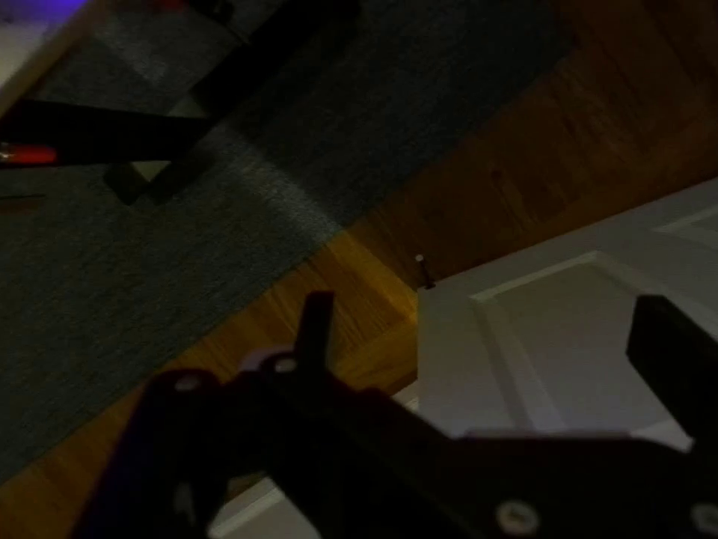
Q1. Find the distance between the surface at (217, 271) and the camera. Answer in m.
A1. 1.304 metres.

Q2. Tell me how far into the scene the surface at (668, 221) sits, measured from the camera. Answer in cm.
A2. Approximately 103.9 centimetres.

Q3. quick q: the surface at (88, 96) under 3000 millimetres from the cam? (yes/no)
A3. Yes

